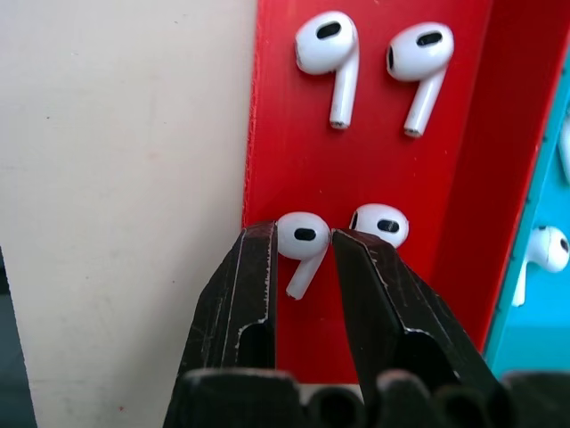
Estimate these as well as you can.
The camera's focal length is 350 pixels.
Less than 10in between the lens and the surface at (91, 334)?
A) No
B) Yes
B
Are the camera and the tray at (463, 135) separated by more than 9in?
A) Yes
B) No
B
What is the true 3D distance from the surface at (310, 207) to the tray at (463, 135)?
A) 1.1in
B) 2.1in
B
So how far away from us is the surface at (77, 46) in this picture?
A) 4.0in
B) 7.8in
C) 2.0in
A
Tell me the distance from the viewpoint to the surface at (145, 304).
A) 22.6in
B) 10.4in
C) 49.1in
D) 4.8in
D
